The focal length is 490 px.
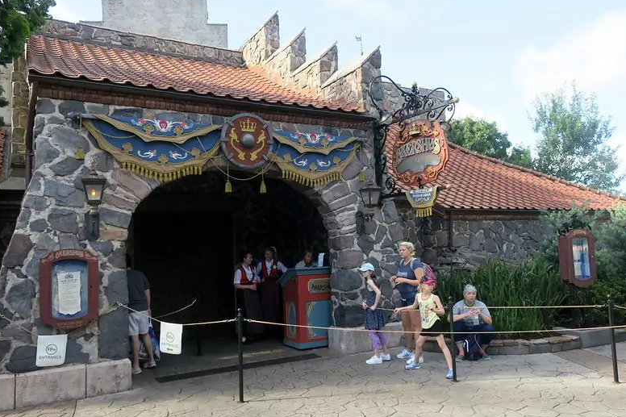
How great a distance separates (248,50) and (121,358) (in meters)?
8.59

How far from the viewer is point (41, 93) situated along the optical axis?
580 cm

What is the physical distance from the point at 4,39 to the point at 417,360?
22.6 feet

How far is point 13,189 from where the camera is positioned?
8.49 meters

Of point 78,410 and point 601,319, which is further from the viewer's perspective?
point 601,319

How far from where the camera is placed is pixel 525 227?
1200 centimetres

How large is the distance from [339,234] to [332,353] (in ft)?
6.25

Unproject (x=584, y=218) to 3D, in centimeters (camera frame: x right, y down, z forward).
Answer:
(491, 19, 875)

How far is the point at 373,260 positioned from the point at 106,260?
163 inches

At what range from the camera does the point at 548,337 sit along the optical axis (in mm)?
7589

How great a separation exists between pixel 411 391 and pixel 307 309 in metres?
2.73

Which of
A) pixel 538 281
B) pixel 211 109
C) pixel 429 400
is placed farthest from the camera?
pixel 538 281

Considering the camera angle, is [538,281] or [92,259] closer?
[92,259]

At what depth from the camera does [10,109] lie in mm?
11107

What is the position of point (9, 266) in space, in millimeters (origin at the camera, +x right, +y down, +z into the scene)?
(-3463, 662, 5539)

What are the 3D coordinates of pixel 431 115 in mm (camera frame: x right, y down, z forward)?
(1889, -1473, 7697)

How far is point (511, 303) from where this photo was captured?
7.82 metres

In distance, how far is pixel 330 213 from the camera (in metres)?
7.94

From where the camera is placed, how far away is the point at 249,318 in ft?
28.5

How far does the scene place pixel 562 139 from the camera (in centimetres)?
3064

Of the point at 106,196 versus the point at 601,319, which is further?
the point at 601,319

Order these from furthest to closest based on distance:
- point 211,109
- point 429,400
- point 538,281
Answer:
point 538,281
point 211,109
point 429,400

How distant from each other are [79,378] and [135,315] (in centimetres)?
113
